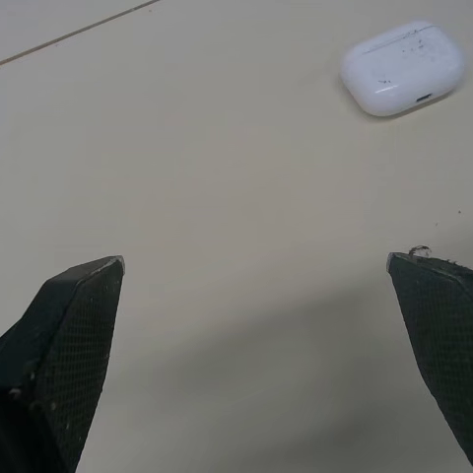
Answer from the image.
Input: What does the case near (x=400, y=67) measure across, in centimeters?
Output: 5.1 cm
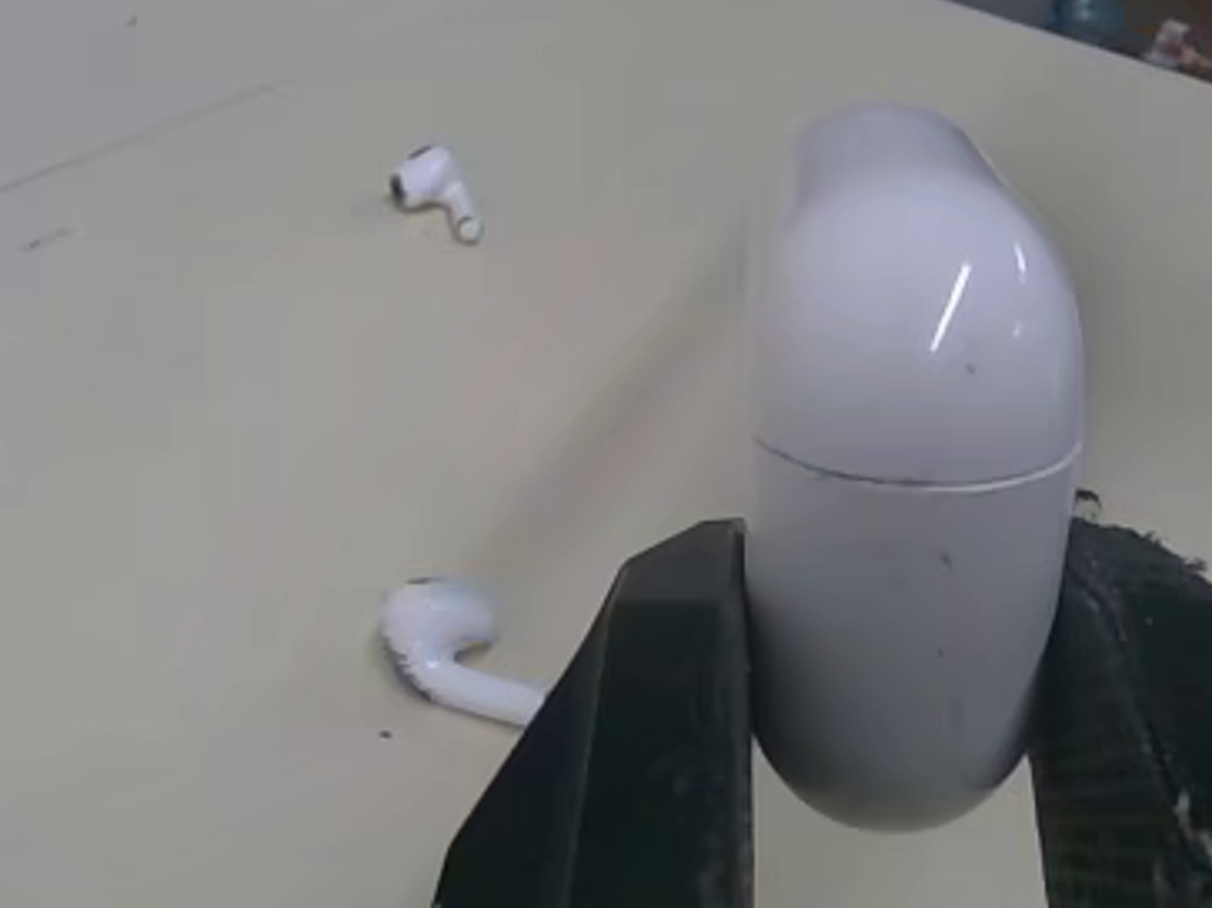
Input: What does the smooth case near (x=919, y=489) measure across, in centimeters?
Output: 1.8 cm
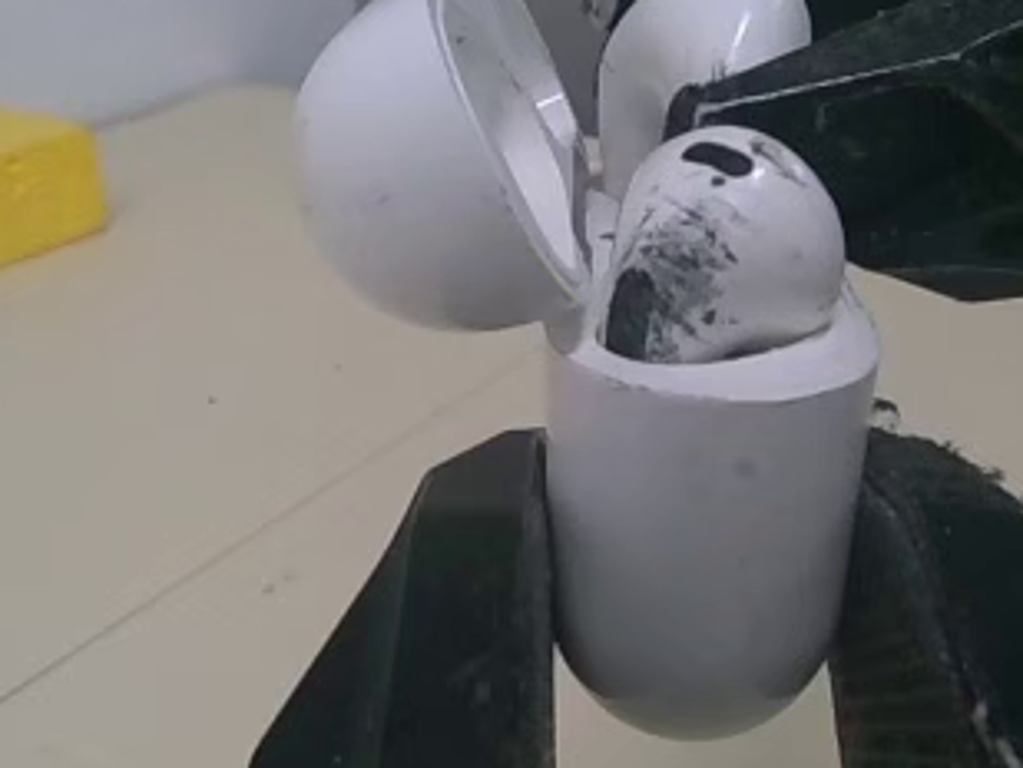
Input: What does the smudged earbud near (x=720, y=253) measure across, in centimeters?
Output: 1.3 cm
